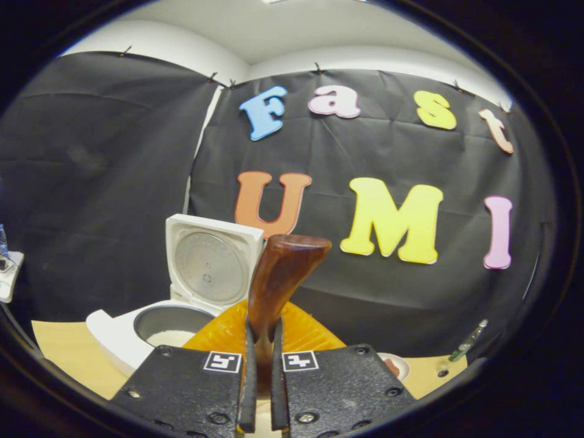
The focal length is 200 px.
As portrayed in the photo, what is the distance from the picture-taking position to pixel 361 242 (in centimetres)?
62.3

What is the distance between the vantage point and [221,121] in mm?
859

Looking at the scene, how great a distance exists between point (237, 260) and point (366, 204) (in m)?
0.486

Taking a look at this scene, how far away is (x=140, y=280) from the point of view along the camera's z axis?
0.726 m

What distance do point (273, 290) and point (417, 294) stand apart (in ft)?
2.179

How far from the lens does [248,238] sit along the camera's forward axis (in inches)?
13.70

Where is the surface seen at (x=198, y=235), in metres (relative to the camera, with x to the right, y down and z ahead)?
(-0.194, 0.038, 0.371)

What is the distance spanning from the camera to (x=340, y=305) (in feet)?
1.961

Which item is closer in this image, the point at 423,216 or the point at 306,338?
the point at 306,338

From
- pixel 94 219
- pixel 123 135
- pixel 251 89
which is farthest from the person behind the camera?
pixel 251 89

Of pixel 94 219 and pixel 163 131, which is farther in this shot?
pixel 163 131

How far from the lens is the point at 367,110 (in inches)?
26.75

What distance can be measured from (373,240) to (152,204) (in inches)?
37.58

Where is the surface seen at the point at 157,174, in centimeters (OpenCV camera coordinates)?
(-63.5, -25.3, 74.6)

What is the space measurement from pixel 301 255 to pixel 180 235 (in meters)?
0.380

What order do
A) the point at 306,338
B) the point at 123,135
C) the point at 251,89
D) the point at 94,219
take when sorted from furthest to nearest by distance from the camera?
the point at 251,89 > the point at 123,135 > the point at 94,219 > the point at 306,338

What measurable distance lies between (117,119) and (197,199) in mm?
708

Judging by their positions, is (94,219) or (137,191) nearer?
(94,219)

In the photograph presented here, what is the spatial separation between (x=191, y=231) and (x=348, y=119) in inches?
30.03

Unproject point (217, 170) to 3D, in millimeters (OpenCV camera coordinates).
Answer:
(-334, -258, 818)

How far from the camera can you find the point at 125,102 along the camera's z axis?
0.552m

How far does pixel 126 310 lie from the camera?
0.624 m

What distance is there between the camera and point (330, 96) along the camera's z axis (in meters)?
0.730
